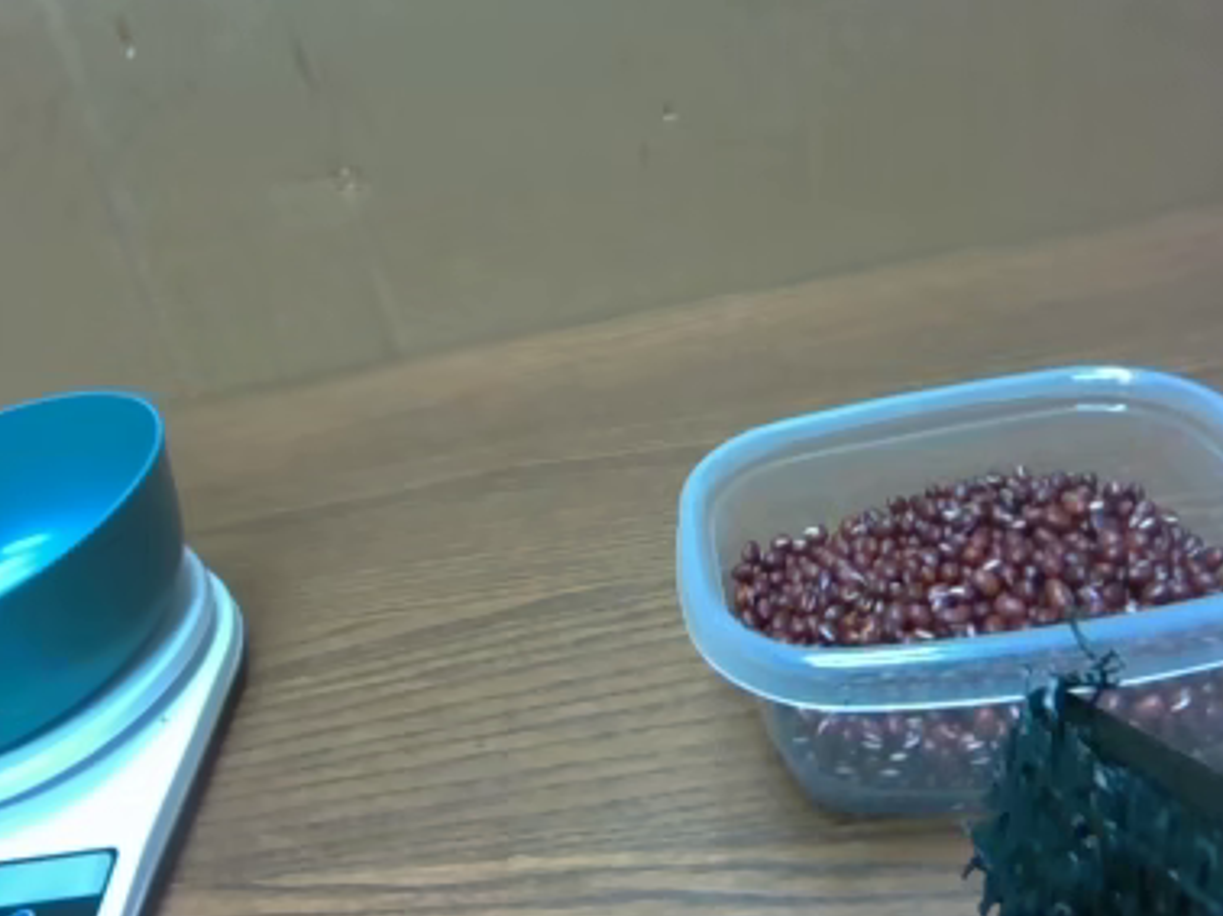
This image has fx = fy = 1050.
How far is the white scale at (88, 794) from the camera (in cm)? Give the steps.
Physical size ≈ 5.7 cm
Edges: (39, 732), (192, 802)
Apparent size = √((192 − 39)² + (802 − 732)²) = 168 px
Depth = focal length × physical size ÷ apparent size = 1050 × 5.7 ÷ 168 = 35.6 cm
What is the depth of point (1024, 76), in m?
0.553
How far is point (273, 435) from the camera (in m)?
0.615
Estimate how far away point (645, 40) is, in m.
0.569
